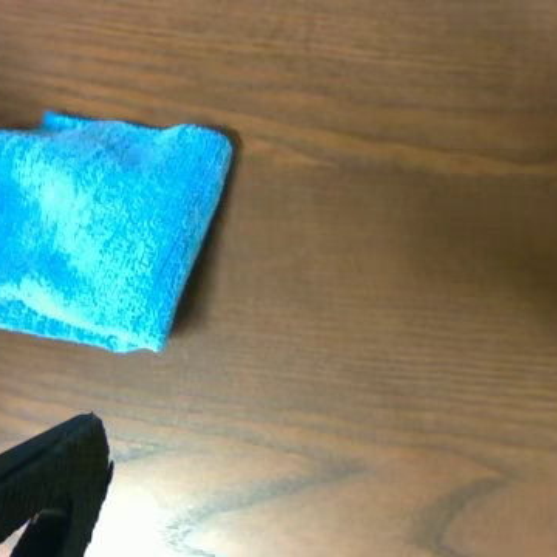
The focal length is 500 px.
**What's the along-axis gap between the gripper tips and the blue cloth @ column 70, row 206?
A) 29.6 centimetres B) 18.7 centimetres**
B

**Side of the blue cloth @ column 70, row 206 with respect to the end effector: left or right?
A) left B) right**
A

